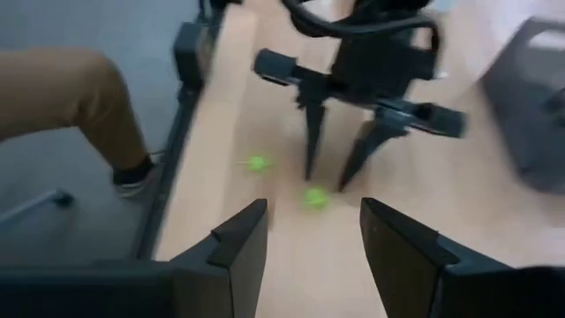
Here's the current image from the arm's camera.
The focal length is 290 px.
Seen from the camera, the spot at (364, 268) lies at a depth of 25.9 centimeters.
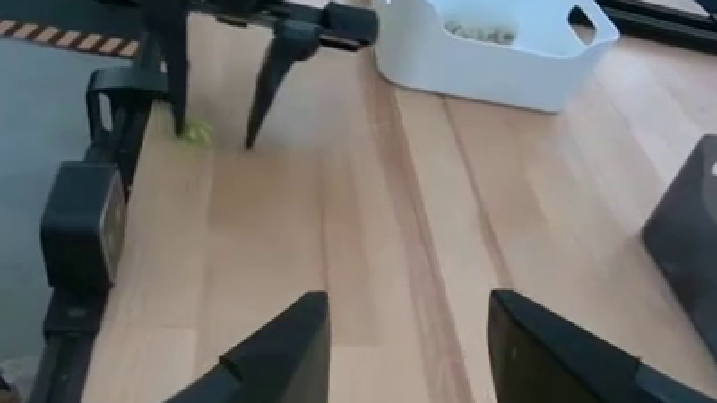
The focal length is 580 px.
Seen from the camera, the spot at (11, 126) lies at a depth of 152.5 centimeters.
